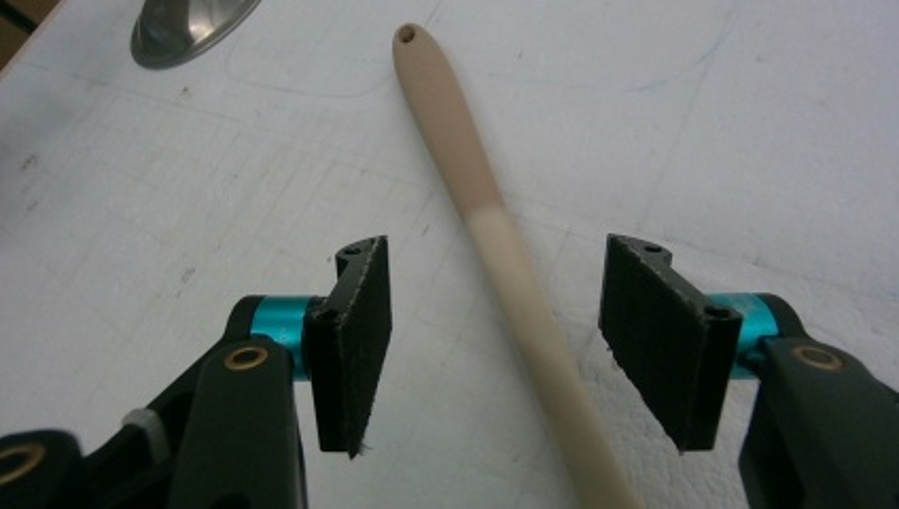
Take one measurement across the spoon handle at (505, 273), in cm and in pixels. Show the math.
True size ≈ 1.6 cm
Opposite edges: (487, 282), (530, 263)
Apparent size = √((530 - 487)² + (282 - 263)²) = 47 px
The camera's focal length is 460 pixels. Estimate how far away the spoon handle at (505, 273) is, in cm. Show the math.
Distance = focal length × true size / apparent size = 460 × 1.6 / 47 = 15.7 cm
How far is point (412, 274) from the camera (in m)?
0.175
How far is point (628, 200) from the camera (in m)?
0.154
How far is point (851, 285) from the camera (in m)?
0.122
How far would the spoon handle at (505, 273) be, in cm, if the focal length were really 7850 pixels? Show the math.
Distance = focal length × true size / apparent size = 7850 × 1.6 / 47 = 267.2 cm
